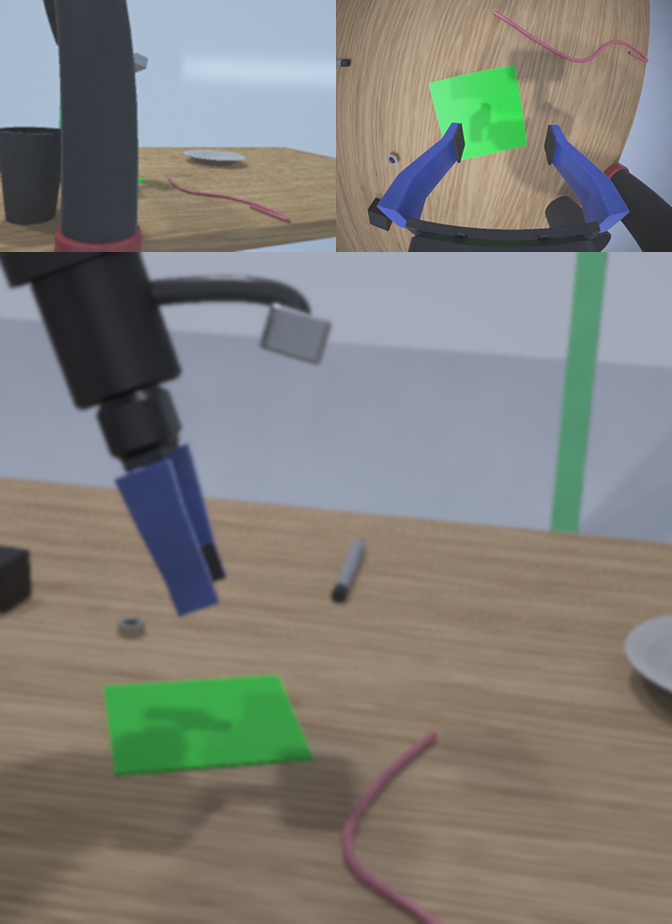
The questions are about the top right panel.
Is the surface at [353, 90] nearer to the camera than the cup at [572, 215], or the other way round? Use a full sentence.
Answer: Looking at the cup at [572, 215] and the surface at [353, 90], the camera sits closer to the surface at [353, 90].
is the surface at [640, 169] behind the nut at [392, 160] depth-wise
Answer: Yes
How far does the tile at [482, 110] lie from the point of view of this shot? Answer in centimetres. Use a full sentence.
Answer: The tile at [482, 110] is at a depth of 21.0 cm.
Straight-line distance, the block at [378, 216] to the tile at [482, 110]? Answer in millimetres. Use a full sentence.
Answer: Measured in 3D, the distance from the block at [378, 216] to the tile at [482, 110] is 236 mm.
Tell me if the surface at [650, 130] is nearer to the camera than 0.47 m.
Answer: No
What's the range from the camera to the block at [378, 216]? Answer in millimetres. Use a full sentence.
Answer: The range from the camera to the block at [378, 216] is 187 mm.
